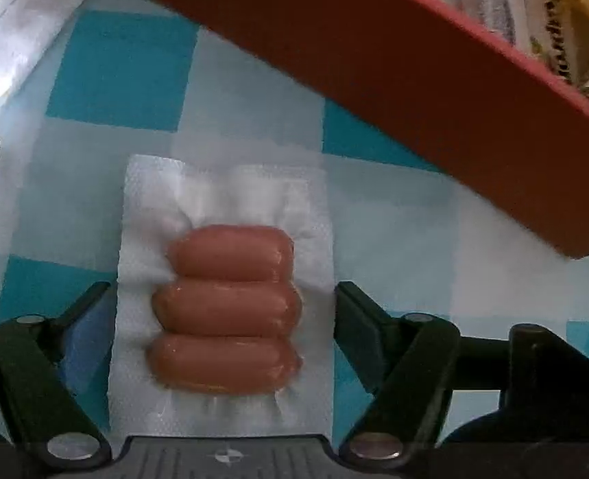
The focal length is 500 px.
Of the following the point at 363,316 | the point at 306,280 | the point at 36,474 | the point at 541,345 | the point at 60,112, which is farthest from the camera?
the point at 60,112

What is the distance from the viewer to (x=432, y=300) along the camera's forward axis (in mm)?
170

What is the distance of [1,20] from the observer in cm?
17.0

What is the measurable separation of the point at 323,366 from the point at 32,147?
124 millimetres

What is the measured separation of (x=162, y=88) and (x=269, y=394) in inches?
4.54

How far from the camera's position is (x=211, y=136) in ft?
0.561

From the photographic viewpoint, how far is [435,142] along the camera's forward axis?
171 mm

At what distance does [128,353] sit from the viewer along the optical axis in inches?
4.80

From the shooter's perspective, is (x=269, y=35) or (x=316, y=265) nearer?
(x=316, y=265)

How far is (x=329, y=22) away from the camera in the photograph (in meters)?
0.149

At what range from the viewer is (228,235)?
0.131 meters

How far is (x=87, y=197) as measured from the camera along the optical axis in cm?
15.9

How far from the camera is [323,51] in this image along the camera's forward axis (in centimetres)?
16.2

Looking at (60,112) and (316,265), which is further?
(60,112)

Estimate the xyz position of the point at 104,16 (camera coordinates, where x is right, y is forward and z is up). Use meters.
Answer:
(-0.077, 0.181, 0.091)

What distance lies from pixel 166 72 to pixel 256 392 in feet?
0.396

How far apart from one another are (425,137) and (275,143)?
0.053 meters

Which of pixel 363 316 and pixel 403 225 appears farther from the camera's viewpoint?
pixel 403 225

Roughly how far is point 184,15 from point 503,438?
0.603 feet

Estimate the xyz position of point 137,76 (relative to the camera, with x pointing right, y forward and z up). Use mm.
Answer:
(-58, 175, 60)

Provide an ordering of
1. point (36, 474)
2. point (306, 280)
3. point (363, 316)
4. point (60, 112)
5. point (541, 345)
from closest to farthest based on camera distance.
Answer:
point (36, 474), point (541, 345), point (363, 316), point (306, 280), point (60, 112)

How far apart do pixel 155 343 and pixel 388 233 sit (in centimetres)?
9.0

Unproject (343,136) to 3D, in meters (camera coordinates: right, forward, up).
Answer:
(0.018, 0.180, 0.037)
